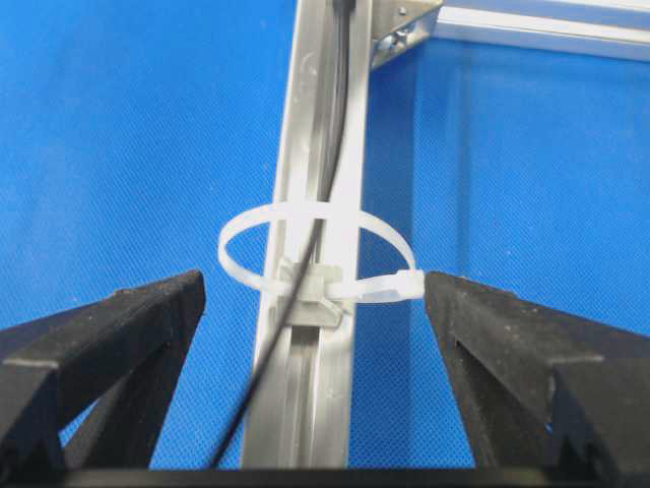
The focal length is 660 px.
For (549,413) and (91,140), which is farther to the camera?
(91,140)

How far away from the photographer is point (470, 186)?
0.846 ft

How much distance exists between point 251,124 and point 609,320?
155mm

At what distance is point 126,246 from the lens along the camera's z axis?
0.238 meters

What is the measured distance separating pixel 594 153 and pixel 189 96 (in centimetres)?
16.7

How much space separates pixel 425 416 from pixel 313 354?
4.6 centimetres

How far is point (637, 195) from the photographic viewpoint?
260 millimetres

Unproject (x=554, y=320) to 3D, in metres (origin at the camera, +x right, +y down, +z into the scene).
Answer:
(0.037, 0.011, 0.106)

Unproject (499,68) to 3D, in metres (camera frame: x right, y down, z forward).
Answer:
(0.078, -0.081, 0.288)

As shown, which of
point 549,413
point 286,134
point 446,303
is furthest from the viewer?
point 286,134

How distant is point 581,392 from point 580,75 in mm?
243

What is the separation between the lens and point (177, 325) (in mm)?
141

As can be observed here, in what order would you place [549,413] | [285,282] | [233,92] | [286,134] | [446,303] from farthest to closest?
[233,92]
[286,134]
[285,282]
[446,303]
[549,413]

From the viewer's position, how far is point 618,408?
0.077 m

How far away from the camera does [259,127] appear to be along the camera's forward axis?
266 millimetres

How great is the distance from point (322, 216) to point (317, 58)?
0.394 ft

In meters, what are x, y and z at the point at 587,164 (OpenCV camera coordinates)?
(0.108, -0.036, 0.266)

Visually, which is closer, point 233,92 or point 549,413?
point 549,413

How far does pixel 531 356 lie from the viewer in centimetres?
9.3

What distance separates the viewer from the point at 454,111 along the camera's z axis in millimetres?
275

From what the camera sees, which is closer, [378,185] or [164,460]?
[164,460]

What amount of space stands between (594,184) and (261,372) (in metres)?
0.158

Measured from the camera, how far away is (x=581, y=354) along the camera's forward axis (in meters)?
0.089
